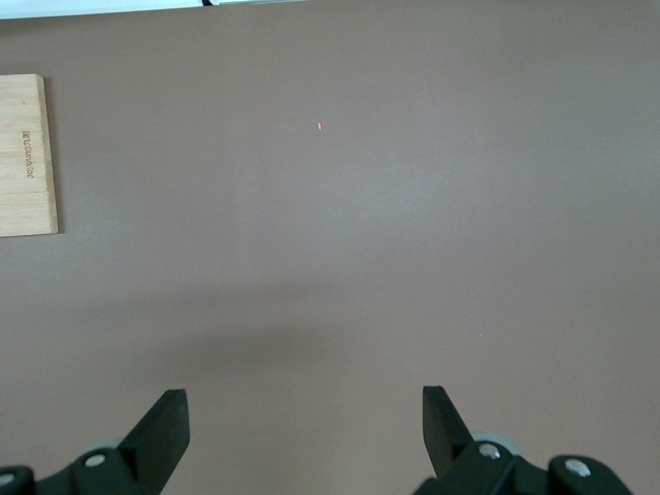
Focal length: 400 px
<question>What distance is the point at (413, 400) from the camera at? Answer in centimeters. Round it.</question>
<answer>That's 64 cm.</answer>
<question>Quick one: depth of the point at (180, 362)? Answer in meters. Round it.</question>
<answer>0.63 m, roughly.</answer>
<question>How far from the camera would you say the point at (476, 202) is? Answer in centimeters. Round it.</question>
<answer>62 cm, roughly.</answer>
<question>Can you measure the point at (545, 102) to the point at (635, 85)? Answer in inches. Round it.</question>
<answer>Roughly 6 in in a straight line.</answer>
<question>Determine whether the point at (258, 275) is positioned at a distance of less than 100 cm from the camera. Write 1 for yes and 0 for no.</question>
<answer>1</answer>
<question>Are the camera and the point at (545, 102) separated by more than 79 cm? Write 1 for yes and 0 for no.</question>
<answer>0</answer>
